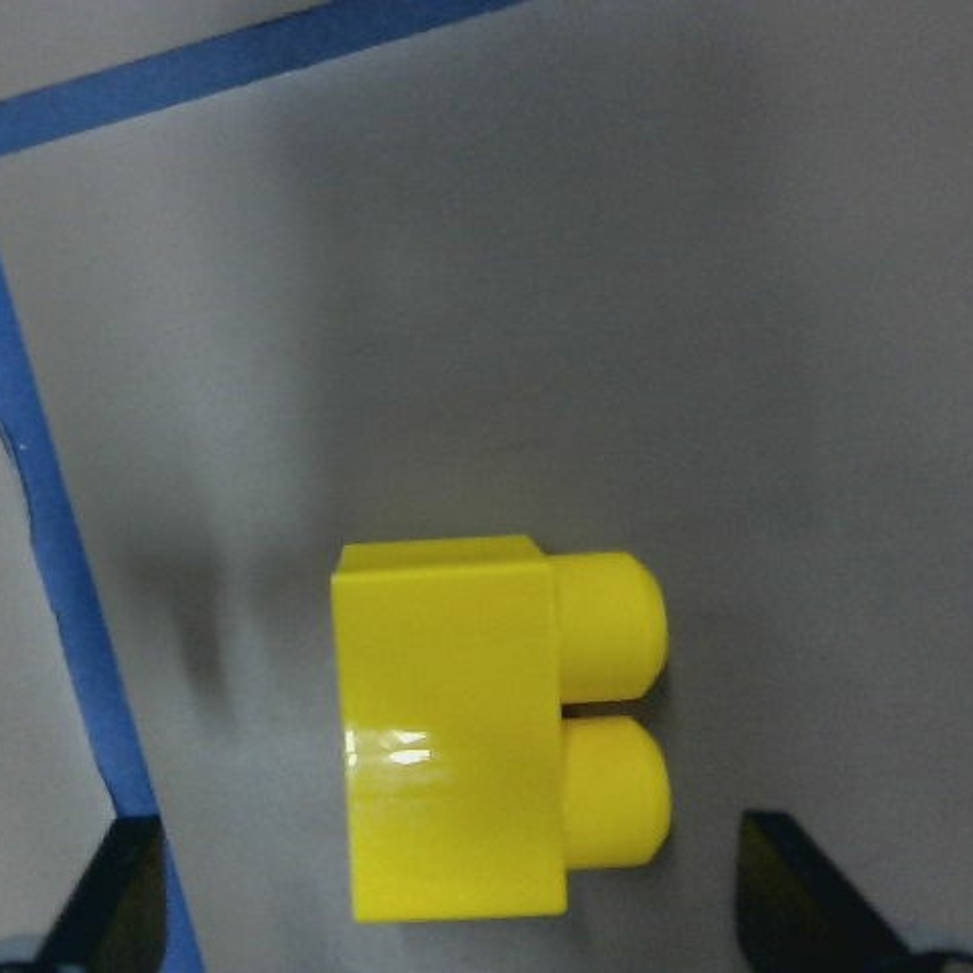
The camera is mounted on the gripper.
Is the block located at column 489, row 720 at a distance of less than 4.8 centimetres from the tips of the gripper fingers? yep
